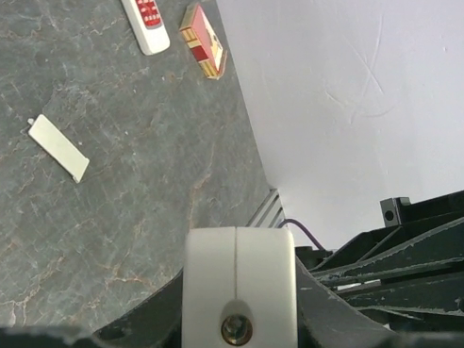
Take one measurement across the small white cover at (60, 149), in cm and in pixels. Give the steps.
Real span ≈ 6.1 cm
Edge pixels: (32, 121), (84, 173)
Apparent span = √((84 − 32)² + (173 − 121)²) = 74 px
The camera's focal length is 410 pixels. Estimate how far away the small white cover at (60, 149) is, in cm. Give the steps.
Distance = focal length × real span ÷ apparent span = 410 × 6.1 ÷ 74 = 33.8 cm
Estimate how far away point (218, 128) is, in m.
0.66
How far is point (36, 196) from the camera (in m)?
0.32
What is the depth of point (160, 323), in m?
0.09
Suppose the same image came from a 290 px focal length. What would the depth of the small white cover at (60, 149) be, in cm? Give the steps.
Distance = focal length × real span ÷ apparent span = 290 × 6.1 ÷ 74 = 23.9 cm
